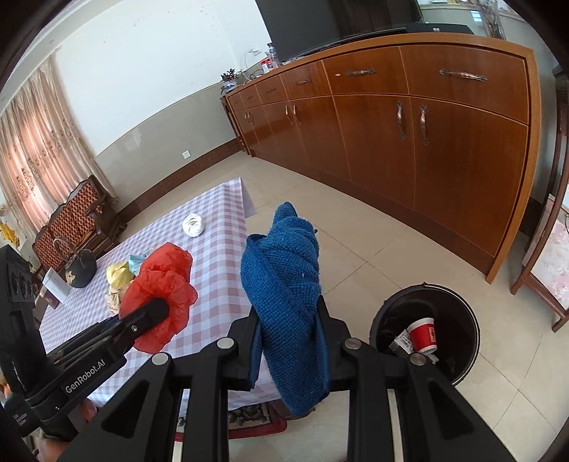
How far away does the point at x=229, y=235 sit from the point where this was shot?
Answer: Approximately 388 mm
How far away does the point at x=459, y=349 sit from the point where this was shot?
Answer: Approximately 331 mm
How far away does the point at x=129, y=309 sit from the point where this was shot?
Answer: Approximately 133 mm
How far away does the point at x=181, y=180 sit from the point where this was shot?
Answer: Approximately 2464 mm
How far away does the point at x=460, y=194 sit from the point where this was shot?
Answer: Approximately 518 mm
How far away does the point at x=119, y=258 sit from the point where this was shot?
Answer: Approximately 512 mm
